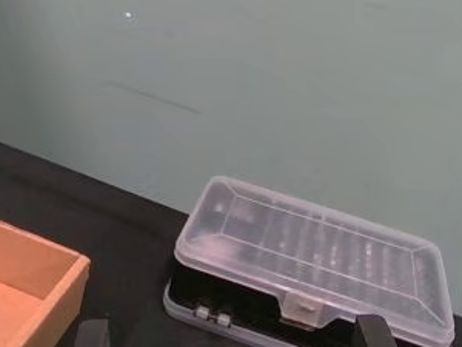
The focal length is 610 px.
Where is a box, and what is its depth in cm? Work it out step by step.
Pixel: (277, 270)
Edges: (177, 241), (453, 330)
Size in pixels = sqrt((453 - 177)^2 + (330 - 241)^2) = 290 px
Actual size ≈ 15.5 cm
Depth = focal length * actual size / size in pixels = 610 * 15.5 / 290 = 32.6 cm
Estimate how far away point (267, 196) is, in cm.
39.6
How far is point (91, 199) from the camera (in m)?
0.438
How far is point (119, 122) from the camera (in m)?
0.757
